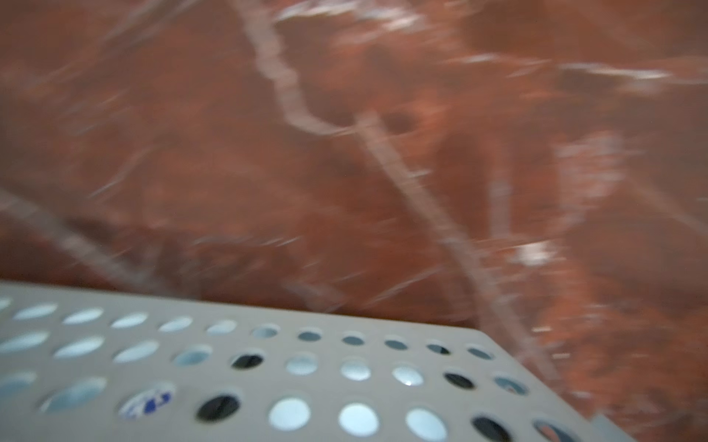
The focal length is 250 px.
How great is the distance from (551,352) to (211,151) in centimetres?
16.5

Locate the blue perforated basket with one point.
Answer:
(344,344)

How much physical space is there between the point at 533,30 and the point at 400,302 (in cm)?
11.6

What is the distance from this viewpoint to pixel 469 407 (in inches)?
2.38

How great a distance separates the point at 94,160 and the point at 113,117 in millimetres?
18

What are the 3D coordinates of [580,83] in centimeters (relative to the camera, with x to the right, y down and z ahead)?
(9.3, -5.2, 10.1)

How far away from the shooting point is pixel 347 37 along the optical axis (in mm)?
97

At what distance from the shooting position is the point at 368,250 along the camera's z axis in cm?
10.4

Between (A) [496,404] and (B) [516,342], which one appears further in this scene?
(B) [516,342]

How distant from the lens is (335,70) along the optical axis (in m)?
0.10

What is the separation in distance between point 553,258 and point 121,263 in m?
0.18

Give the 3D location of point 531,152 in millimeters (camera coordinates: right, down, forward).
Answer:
(74, -26, 103)

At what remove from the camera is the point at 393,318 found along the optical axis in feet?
0.35

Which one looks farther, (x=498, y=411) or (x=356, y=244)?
(x=356, y=244)

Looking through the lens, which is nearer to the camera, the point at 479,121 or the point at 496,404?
the point at 496,404

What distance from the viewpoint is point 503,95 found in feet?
0.33

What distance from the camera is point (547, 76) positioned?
10.0 cm

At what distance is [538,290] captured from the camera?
10.7 centimetres
